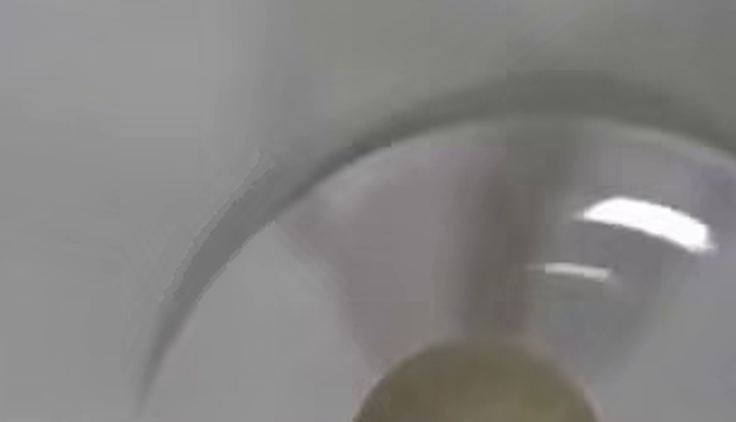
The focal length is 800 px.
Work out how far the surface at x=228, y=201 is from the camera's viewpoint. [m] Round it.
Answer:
Roughly 0.32 meters.
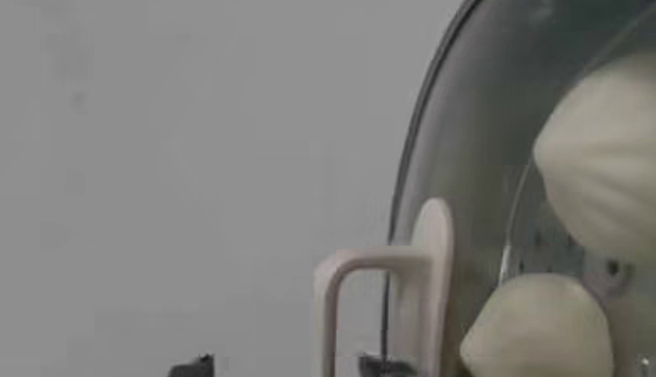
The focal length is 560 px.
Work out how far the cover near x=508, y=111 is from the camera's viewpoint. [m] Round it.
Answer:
Roughly 0.30 meters.
